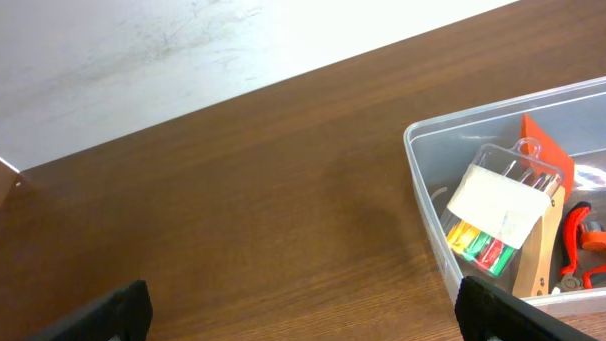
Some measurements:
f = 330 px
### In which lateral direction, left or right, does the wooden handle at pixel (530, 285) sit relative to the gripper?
That's right.

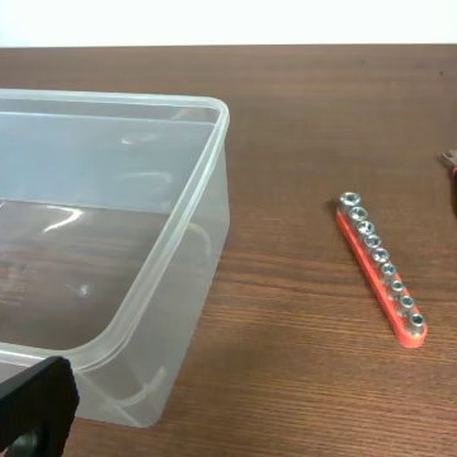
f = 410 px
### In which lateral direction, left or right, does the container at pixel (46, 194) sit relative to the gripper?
That's left.

